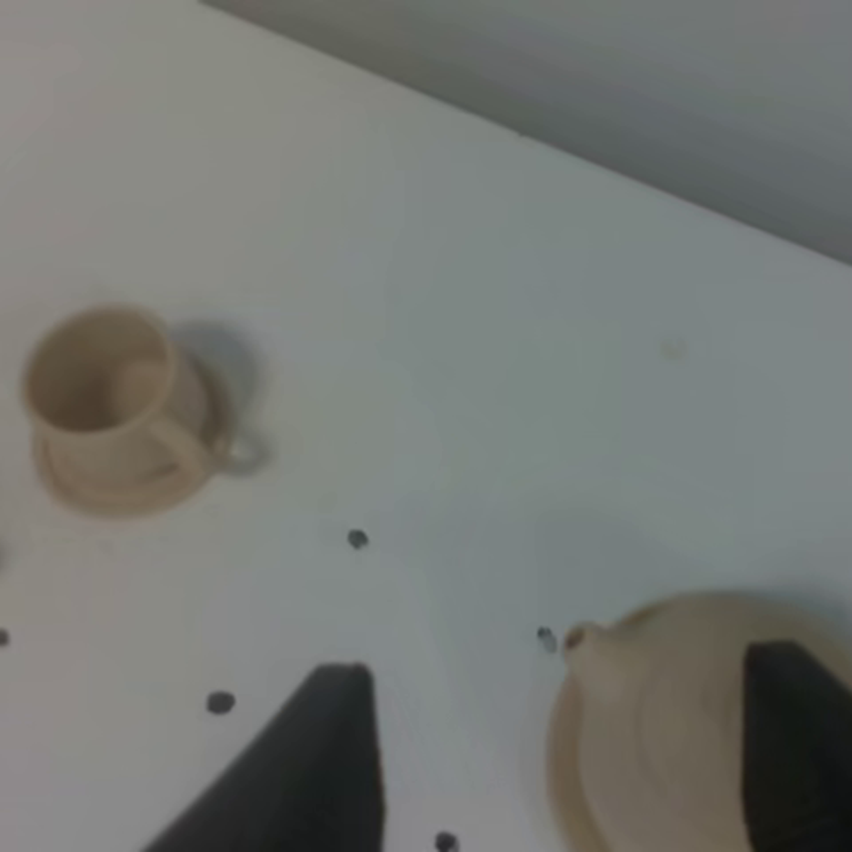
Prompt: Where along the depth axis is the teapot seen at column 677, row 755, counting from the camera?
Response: ~11.0 in

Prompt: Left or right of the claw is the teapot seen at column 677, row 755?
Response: right

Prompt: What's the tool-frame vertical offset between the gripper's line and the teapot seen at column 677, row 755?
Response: 4.3 in down

